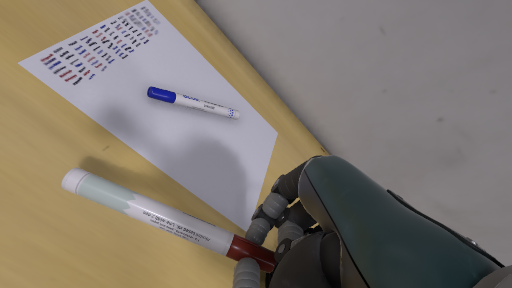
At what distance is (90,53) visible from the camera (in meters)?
0.281

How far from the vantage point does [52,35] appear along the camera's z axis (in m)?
0.259

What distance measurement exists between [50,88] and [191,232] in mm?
201

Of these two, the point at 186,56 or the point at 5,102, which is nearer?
the point at 5,102

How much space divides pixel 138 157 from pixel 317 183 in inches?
8.56

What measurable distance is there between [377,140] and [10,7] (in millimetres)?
590

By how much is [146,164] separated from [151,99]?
0.279 ft

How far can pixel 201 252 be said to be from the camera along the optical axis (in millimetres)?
281

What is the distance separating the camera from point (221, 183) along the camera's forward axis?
339 millimetres

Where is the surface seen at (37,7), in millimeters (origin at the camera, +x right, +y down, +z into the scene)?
(-220, -138, 260)

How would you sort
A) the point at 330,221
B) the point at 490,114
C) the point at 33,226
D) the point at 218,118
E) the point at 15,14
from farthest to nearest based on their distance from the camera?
the point at 490,114 > the point at 218,118 > the point at 15,14 > the point at 33,226 > the point at 330,221

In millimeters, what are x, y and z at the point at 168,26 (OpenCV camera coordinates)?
(-131, -176, 386)

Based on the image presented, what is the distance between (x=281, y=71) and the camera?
50.6 centimetres

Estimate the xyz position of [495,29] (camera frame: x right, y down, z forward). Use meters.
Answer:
(0.347, -0.166, 0.373)

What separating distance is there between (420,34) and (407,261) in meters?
0.447

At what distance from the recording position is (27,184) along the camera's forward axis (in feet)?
0.659

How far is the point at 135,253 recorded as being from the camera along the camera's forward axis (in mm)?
235

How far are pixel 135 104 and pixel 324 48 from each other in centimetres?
32.9

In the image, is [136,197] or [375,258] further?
[136,197]

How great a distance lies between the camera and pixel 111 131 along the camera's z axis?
263mm

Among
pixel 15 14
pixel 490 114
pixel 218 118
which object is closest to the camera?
pixel 15 14

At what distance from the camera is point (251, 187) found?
1.236ft
